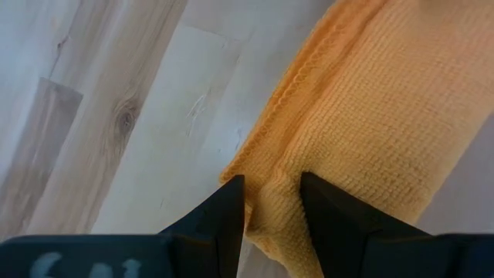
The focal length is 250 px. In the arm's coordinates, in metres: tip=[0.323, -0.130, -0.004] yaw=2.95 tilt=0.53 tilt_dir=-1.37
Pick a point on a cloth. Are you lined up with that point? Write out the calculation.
Cloth: pixel (380, 106)
Spot straight below the gripper: (272, 185)
Offset right in the picture ≈ 0.044 m
Offset up in the picture ≈ 0.031 m
Picture right, in the arm's axes = (cos(yaw), sin(yaw)) = (cos(2.95), sin(2.95)) = (-0.982, 0.190)
Picture up, in the arm's axes = (-sin(yaw), cos(yaw)) = (-0.190, -0.982)
Move = offset right × picture right + offset up × picture up = 0.044 × (-0.982, 0.190) + 0.031 × (-0.190, -0.982) = (-0.049, -0.022) m
New position = tip + move = (0.323, -0.130) + (-0.049, -0.022) = (0.274, -0.152) m
Distance to move = √((-0.049)² + (-0.022)²) = 0.054 m
Lined up (within 0.02 m)? 0.054 ≥ 0.02, so no
